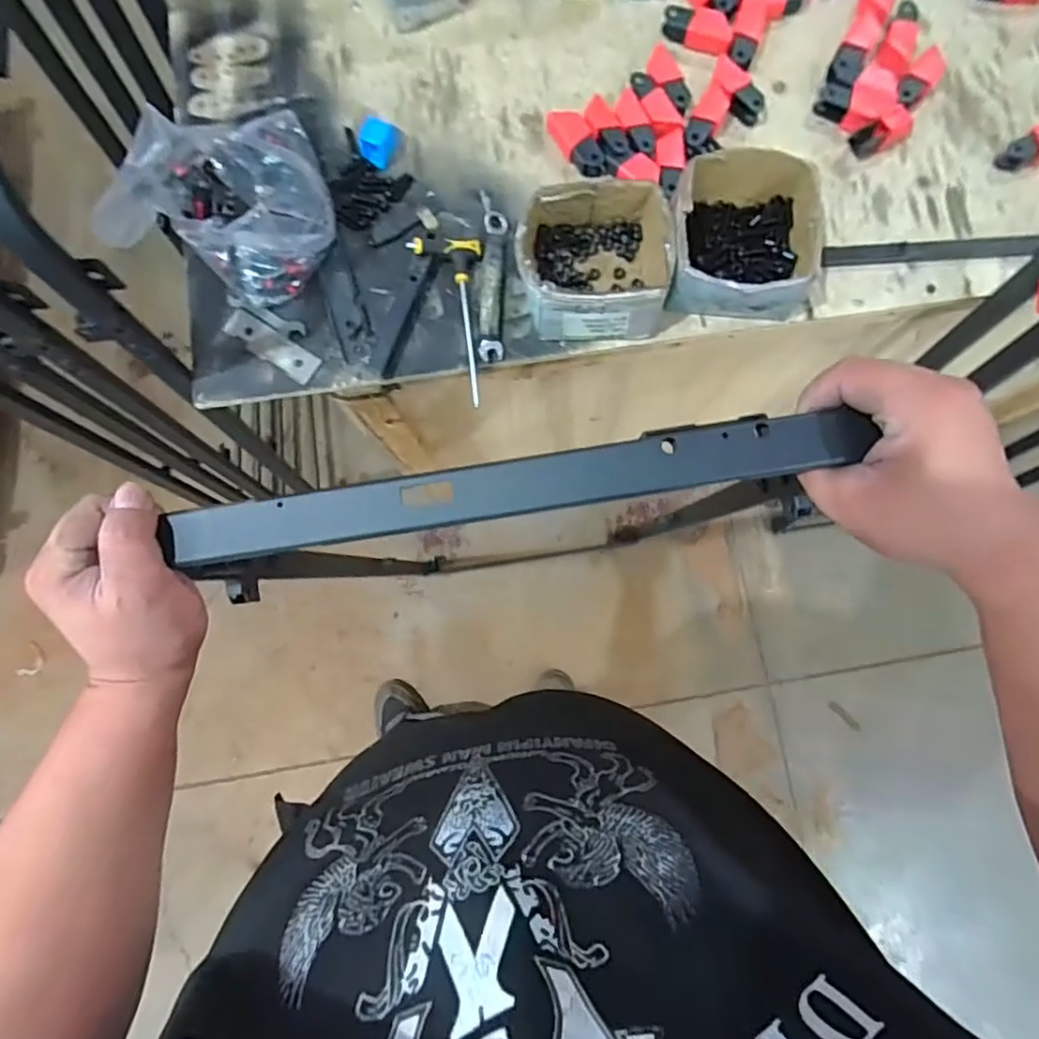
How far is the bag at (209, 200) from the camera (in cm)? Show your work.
Opposite edges: (93, 213), (335, 213)
True span ≈ 26.2 cm
Span in the image = 335 − 93 = 242 px
Focal length ≈ 610 px
Depth = focal length × true span ÷ span in the image = 610 × 26.2 ÷ 242 = 66.0 cm
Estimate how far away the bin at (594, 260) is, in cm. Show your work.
Opposite edges: (594, 179), (594, 342)
True span ≈ 17.9 cm
Span in the image = 342 − 179 = 163 px
Depth = focal length × true span ÷ span in the image = 610 × 17.9 ÷ 163 = 67.0 cm
